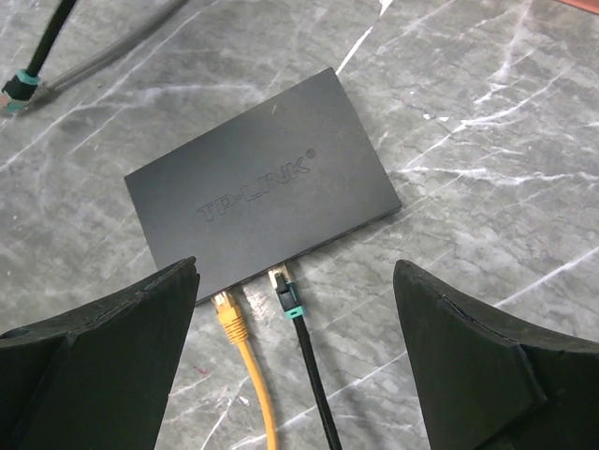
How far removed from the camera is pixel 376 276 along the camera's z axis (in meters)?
0.24

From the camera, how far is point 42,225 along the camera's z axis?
0.29 m

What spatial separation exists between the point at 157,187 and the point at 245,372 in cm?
13.8

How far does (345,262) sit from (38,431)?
0.633 feet

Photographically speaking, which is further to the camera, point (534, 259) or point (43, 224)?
point (43, 224)

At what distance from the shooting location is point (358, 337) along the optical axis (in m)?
0.24

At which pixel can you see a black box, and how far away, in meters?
(263, 192), 0.232 meters

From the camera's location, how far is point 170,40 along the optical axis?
0.28 metres

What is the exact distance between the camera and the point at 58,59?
11.88 inches

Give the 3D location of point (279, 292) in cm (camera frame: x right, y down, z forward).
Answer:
(-1.7, 4.3, 22.8)

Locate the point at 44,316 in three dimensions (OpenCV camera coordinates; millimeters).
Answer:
(-202, 72, 281)

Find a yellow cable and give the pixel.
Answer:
[245,360]

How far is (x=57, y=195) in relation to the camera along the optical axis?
28.9 centimetres

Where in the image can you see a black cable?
(313, 376)

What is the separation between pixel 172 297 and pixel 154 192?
14.1cm

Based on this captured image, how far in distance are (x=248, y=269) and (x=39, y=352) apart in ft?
0.54

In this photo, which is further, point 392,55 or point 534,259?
point 392,55

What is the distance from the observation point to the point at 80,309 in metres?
0.09

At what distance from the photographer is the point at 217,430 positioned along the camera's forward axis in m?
0.25

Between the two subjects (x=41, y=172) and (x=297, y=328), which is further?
(x=41, y=172)
